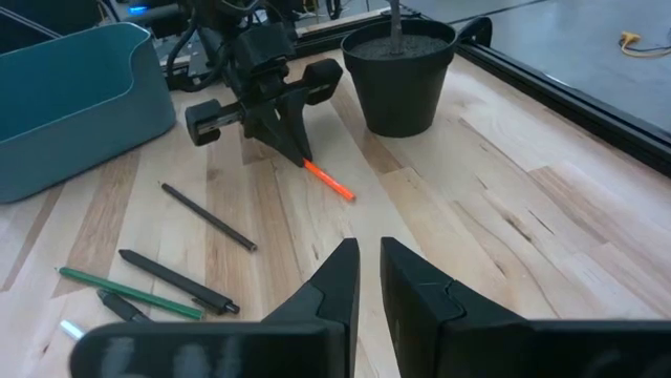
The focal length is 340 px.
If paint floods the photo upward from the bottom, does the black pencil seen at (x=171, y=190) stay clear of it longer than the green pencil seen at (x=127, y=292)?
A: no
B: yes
B
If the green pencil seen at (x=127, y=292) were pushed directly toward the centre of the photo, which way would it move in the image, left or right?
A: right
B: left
A
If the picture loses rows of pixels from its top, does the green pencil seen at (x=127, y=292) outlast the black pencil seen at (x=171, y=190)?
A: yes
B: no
A
